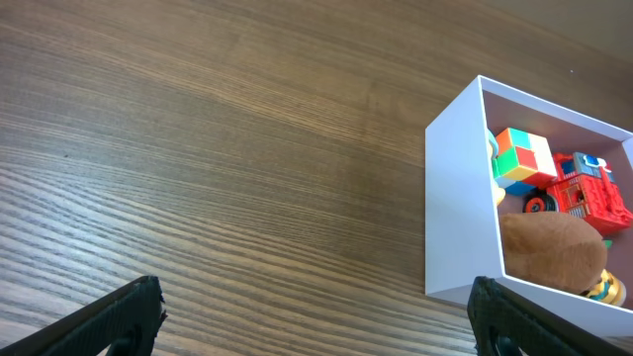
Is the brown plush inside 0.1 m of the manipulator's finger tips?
No.
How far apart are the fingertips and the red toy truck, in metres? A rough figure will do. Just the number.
0.35
